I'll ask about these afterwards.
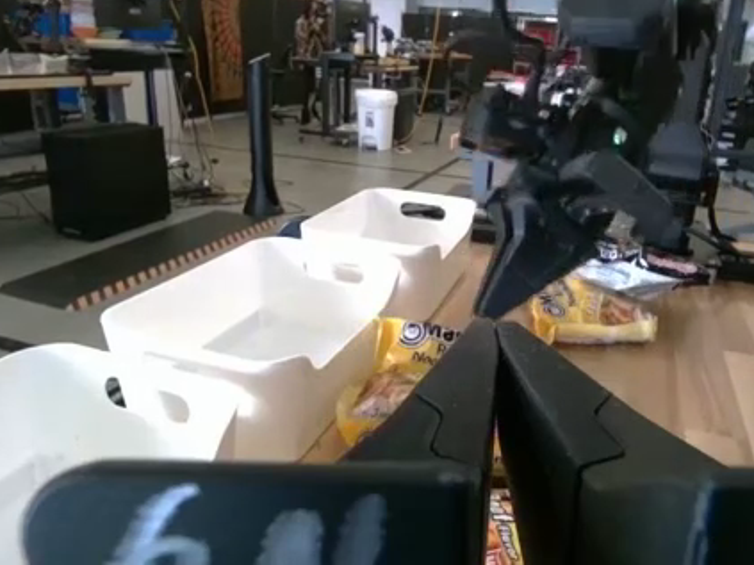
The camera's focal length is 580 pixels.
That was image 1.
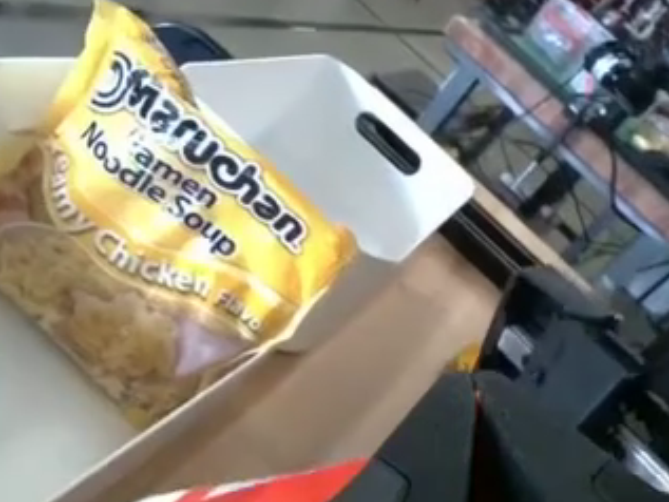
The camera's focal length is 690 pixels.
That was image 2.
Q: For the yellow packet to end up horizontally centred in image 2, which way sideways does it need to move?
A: right
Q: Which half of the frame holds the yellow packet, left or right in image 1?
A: right
